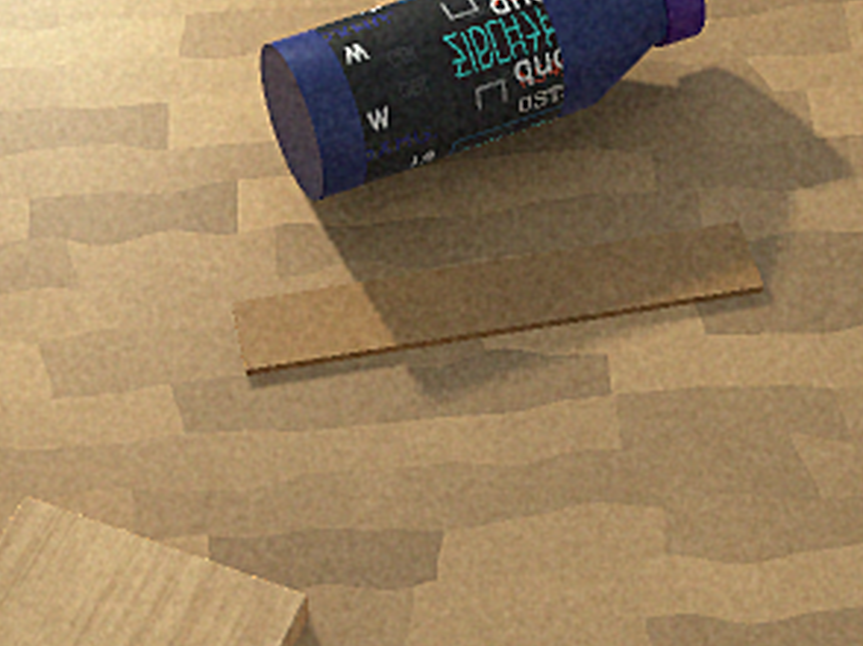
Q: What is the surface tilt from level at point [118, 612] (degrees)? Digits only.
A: 0
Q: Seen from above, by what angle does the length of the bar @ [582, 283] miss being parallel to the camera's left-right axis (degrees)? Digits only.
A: 12
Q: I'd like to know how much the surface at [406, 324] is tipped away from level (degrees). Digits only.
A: 0
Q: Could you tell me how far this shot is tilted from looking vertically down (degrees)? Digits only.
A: 39
